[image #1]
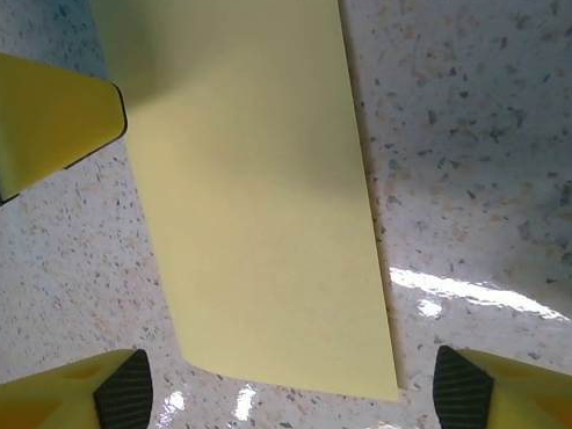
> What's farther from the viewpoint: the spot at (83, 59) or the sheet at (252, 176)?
The spot at (83, 59).
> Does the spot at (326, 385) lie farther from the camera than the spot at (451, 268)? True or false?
True.
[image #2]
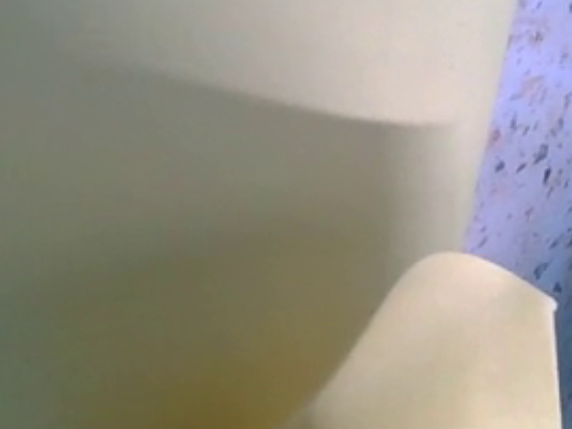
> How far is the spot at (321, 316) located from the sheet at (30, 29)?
4.9cm.
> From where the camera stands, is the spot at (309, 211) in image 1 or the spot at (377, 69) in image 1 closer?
The spot at (377, 69) in image 1.
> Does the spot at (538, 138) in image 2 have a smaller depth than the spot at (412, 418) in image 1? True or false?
True.
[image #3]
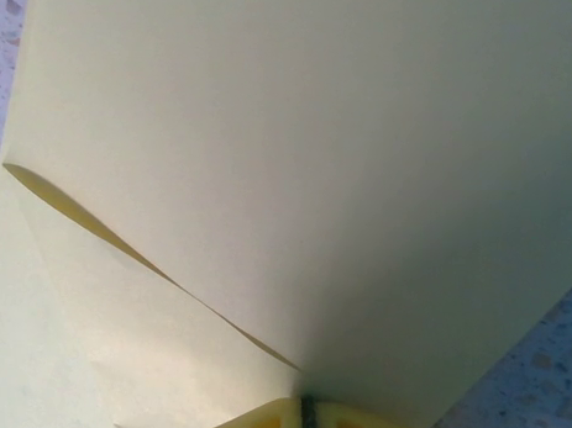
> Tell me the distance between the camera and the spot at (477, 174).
6.7cm.
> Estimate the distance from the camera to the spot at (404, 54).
6.5cm.
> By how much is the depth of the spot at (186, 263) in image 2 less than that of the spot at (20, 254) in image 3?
3.1cm.
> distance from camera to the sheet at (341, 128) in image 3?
7.2cm.
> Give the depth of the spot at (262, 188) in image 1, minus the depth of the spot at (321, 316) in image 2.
5.4cm.
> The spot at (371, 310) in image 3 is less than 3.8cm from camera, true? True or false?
False.
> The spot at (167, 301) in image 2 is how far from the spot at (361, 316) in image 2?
3.1cm.
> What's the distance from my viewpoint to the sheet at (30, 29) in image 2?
5.4cm.
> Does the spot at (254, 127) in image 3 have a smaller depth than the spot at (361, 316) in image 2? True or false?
True.
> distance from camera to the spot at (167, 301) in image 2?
7.3cm.
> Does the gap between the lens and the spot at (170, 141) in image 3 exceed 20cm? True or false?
False.
